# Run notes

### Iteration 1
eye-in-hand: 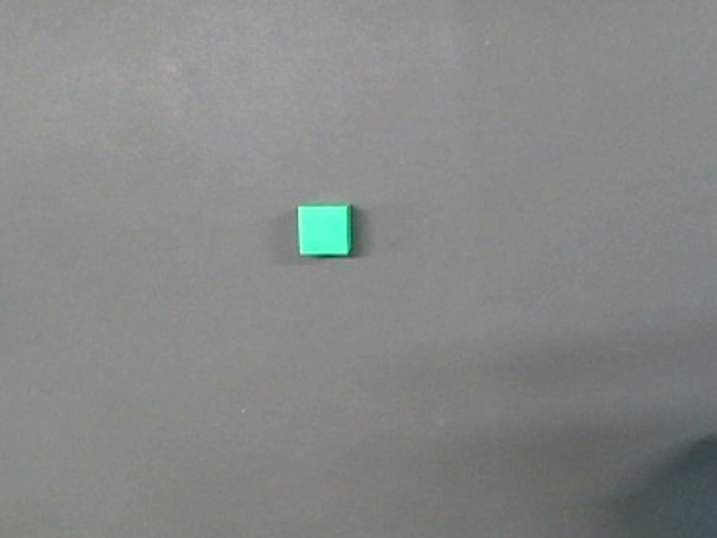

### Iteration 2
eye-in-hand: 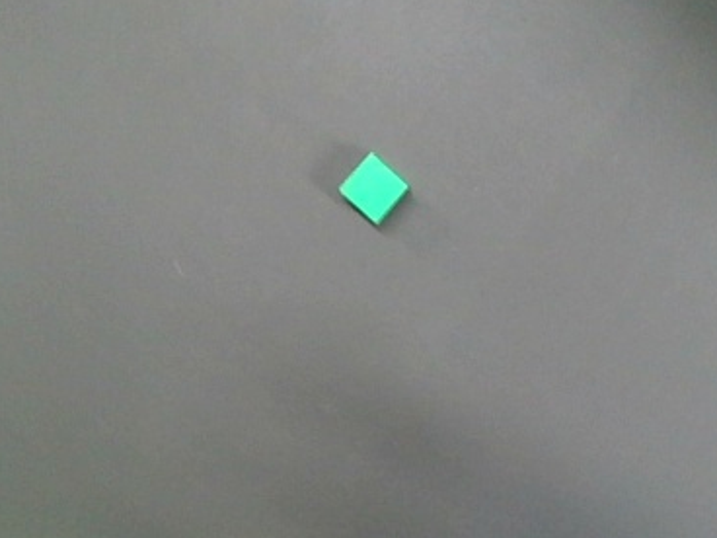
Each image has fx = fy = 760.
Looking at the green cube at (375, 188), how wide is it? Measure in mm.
about 40 mm
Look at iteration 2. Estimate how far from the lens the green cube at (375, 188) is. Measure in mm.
about 558 mm
